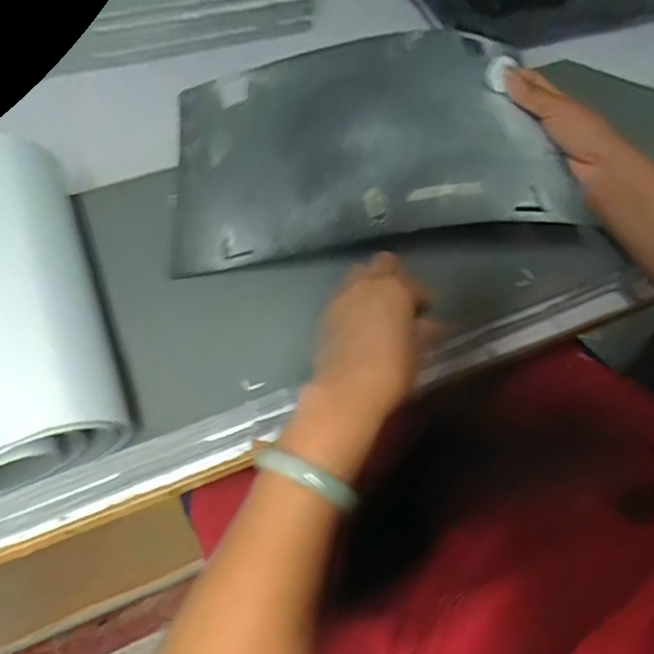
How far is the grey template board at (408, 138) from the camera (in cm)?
45.0
